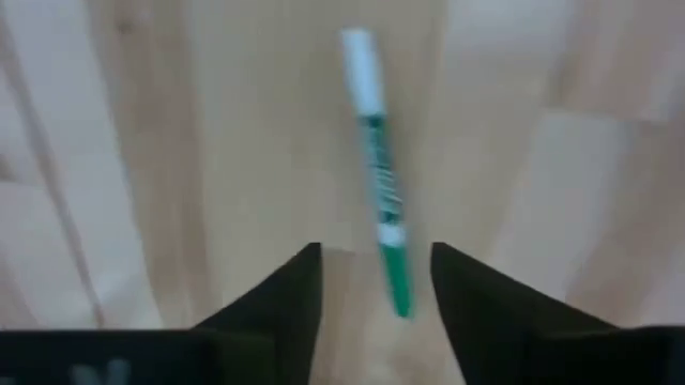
Operator: What offset, measured in the gripper's frame, separates the fingertips from the green Expo marker near (362,67)?
A. 0 cm to the left; 5 cm up; 4 cm forward
B. 0 cm to the left; 5 cm down; 4 cm forward
Robot: A. 0 cm to the left; 5 cm up; 4 cm forward
